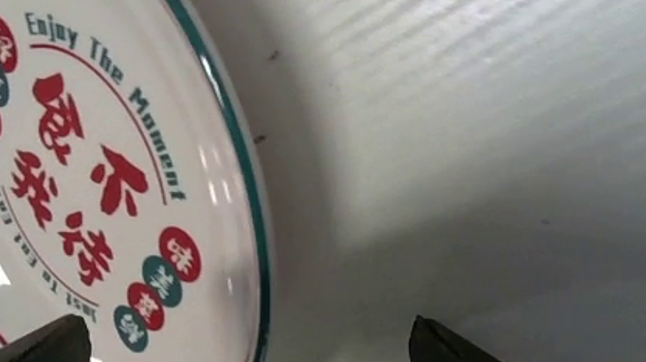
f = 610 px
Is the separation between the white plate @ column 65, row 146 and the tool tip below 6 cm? No.
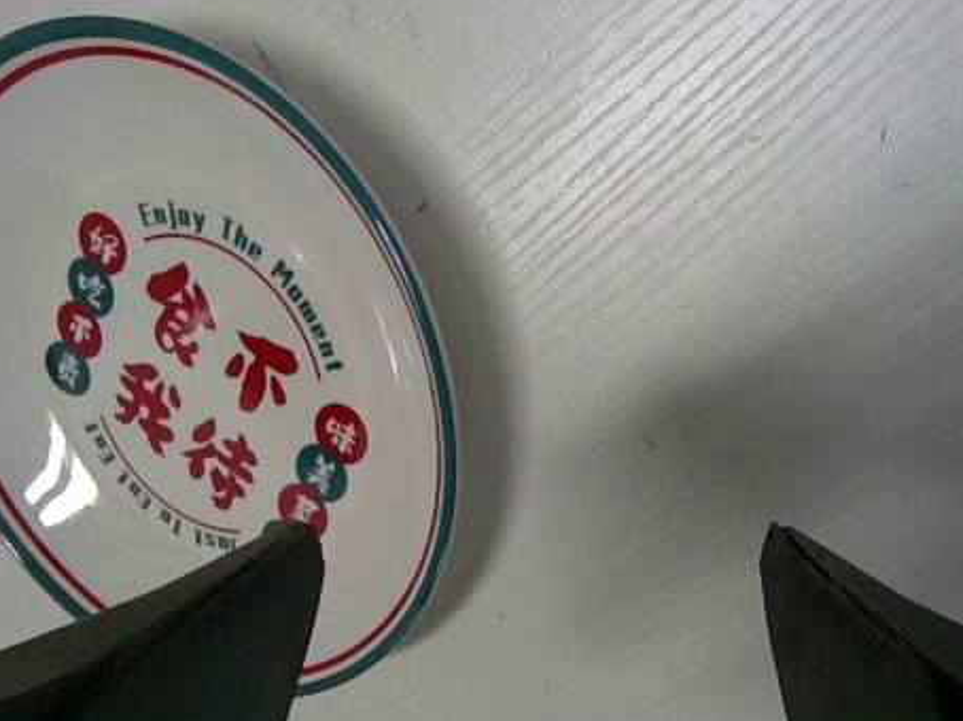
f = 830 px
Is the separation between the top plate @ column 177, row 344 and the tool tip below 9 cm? No.
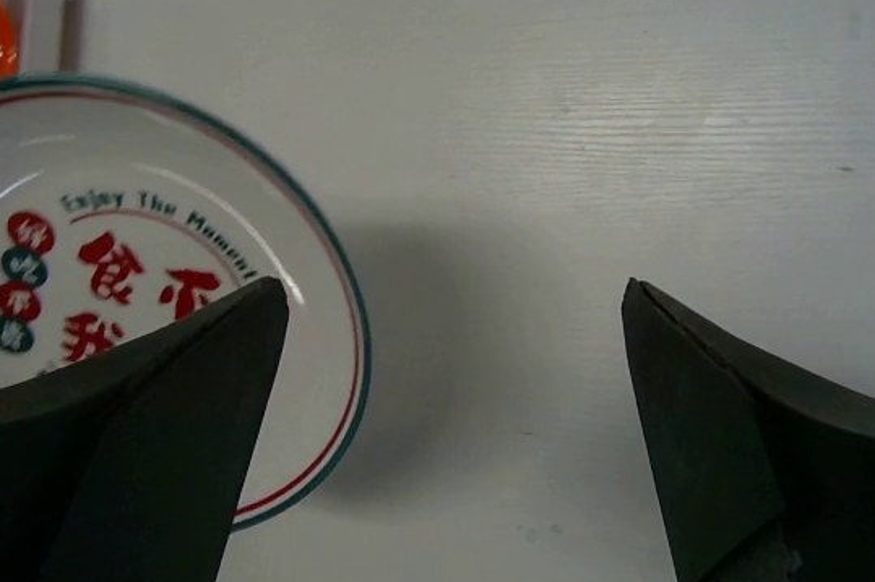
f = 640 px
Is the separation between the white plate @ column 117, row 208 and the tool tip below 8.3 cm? No.
